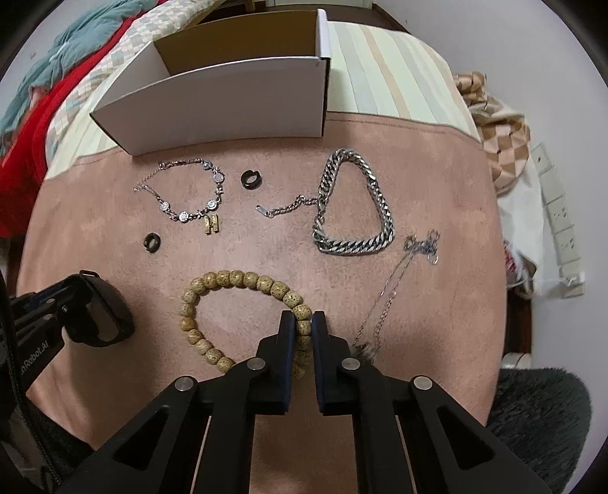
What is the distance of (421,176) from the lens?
15.0cm

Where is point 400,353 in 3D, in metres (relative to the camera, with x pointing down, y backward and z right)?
(0.056, -0.123, 0.058)

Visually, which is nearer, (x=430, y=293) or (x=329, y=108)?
(x=430, y=293)

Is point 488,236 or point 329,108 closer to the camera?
point 488,236

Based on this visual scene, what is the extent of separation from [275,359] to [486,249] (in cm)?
16.4

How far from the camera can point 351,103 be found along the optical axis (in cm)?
16.8

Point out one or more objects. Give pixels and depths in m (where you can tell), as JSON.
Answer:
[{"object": "steel chain bracelet", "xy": [357, 213]}, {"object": "thin necklace", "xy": [421, 247]}, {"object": "open white box", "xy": [227, 103], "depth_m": 0.124}, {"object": "tan beaded bracelet", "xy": [235, 277]}]

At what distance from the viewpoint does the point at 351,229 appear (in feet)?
0.46

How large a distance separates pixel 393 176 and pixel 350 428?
168mm

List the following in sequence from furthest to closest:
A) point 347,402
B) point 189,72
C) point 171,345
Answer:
point 171,345 → point 189,72 → point 347,402

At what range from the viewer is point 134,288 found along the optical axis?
0.13m

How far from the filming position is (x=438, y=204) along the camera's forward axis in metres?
0.14

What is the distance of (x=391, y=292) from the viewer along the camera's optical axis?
0.13 m

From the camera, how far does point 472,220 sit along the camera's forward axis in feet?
0.47

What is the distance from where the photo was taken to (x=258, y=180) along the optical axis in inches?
5.81

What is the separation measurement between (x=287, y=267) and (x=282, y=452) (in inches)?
4.67

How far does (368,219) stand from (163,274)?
0.454 feet

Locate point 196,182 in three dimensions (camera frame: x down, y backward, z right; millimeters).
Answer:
(-55, -152, -77)
